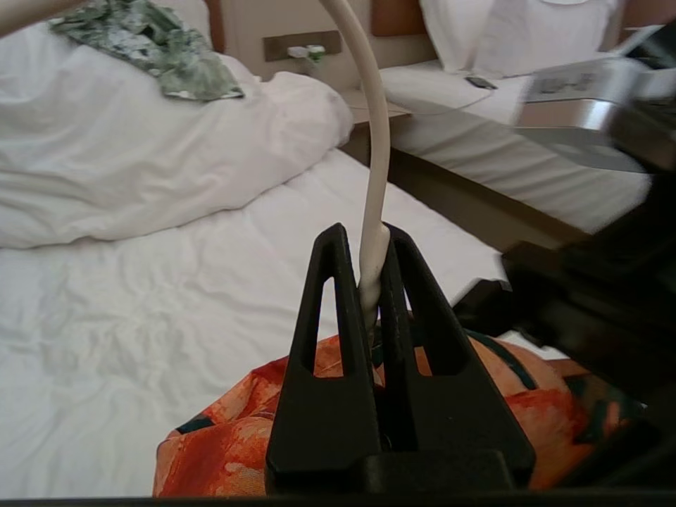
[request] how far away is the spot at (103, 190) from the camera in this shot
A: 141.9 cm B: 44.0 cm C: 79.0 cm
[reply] C
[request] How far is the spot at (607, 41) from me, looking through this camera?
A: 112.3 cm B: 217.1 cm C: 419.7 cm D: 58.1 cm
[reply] B
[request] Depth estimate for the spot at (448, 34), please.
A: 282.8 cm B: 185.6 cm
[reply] B
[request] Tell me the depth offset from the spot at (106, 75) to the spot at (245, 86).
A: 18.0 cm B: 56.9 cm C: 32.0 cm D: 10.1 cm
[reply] A
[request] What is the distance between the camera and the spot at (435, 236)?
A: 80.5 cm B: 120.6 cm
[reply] A
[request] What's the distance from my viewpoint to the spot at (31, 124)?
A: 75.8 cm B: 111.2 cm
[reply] A
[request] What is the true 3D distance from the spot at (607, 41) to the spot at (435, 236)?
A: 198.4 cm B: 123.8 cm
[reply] A
